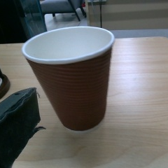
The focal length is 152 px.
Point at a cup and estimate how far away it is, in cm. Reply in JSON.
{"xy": [71, 77], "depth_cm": 12.7}
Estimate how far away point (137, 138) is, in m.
0.179
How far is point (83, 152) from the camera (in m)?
0.169
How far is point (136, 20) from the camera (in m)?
1.483
